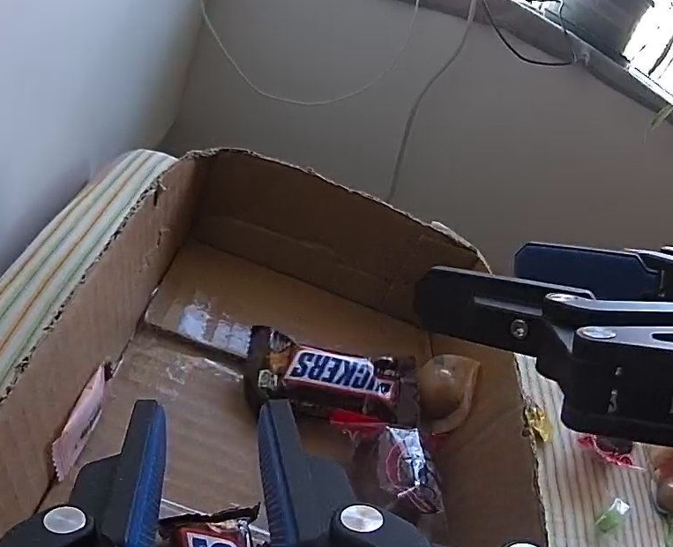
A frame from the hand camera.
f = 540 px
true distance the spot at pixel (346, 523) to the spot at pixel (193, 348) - 17.6cm
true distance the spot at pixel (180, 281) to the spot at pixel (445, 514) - 17.1cm
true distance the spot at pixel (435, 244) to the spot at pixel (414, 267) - 1.9cm
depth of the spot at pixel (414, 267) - 30.6cm
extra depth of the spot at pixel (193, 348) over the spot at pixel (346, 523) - 16.2cm
